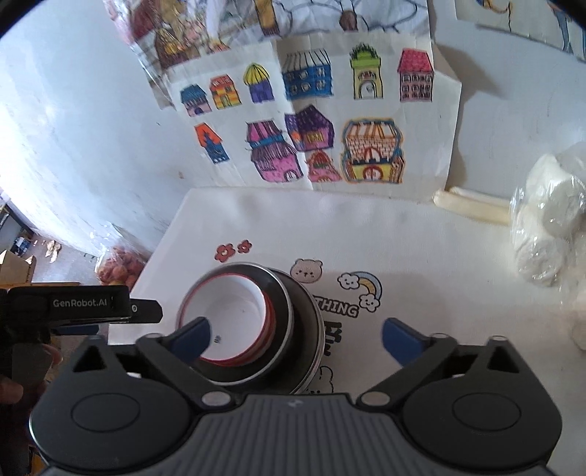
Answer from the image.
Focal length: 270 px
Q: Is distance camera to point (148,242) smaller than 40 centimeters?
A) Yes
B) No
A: B
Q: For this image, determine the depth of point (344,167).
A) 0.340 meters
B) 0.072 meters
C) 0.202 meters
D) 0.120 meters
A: A
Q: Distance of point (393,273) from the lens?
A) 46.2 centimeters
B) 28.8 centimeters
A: B
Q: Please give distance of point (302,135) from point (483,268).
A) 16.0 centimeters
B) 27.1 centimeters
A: B
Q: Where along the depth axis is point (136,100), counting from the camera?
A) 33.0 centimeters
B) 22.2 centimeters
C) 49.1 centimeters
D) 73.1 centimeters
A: A
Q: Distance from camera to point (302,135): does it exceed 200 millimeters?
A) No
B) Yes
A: B
